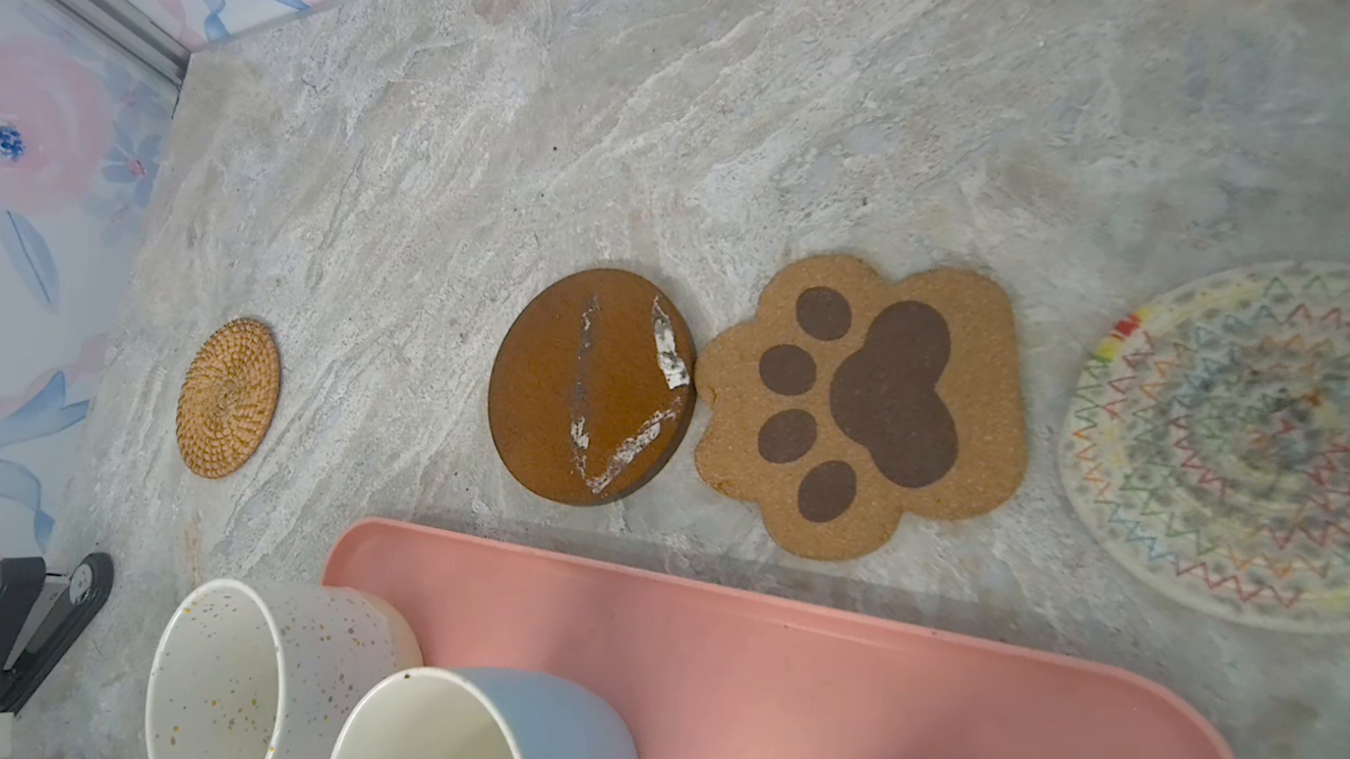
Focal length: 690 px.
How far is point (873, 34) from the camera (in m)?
0.313
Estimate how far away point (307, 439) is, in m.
0.439
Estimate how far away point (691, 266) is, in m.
0.335
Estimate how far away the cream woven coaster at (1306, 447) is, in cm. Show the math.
Physical size ≈ 10.8 cm
Edge pixels: (1290, 633), (1324, 261)
Apparent size = √((1324 − 1290)² + (633 − 261)²) = 374 px
Depth = focal length × physical size ÷ apparent size = 690 × 10.8 ÷ 374 = 19.9 cm
